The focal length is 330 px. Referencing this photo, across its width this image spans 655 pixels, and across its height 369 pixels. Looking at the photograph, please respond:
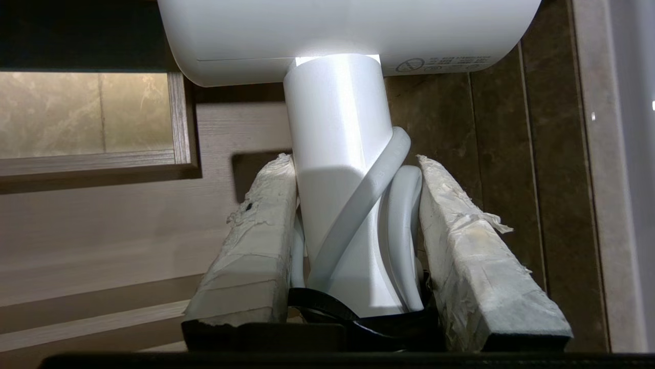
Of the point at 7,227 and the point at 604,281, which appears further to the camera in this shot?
the point at 7,227

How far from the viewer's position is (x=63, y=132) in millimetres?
486

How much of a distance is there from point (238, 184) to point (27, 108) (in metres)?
0.321

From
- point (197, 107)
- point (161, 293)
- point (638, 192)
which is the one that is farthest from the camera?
point (197, 107)

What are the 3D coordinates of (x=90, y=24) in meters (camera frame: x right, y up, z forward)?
(-0.377, 0.252, 0.513)

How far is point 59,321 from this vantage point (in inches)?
14.13

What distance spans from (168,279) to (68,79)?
34.1cm

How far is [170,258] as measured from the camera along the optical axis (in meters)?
0.500

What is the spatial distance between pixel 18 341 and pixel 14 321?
48 mm

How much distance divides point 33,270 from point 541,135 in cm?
67.1

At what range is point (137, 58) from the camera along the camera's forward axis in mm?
528

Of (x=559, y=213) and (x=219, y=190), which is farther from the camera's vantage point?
(x=219, y=190)

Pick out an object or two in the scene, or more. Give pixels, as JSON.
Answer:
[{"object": "hair dryer", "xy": [342, 154]}]

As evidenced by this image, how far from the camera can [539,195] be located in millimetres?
373

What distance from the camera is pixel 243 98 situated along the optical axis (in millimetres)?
551

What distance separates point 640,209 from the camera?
303 millimetres

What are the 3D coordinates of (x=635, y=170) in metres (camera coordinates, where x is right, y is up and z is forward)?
(0.286, 0.012, 0.303)

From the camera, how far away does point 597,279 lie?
11.96 inches
